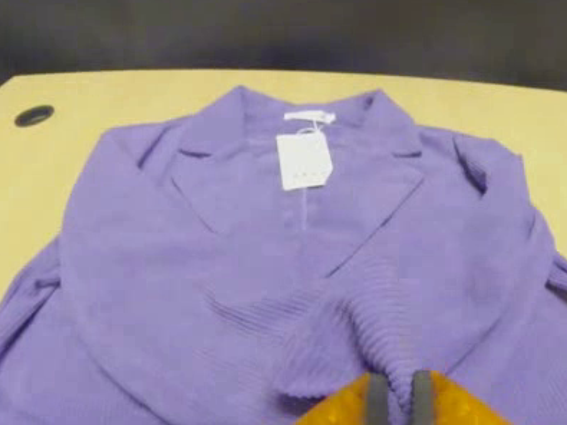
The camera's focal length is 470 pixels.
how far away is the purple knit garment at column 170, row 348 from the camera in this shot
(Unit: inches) Close to 11.0 in.
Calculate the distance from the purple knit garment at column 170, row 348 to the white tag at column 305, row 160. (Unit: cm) Roughly 26.5 cm in a straight line.
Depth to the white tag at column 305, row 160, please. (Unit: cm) Close to 46.8 cm.
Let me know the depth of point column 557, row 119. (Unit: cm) It's roughly 54.8 cm from the lens.
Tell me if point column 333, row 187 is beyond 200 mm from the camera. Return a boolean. true
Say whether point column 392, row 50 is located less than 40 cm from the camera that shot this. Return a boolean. false
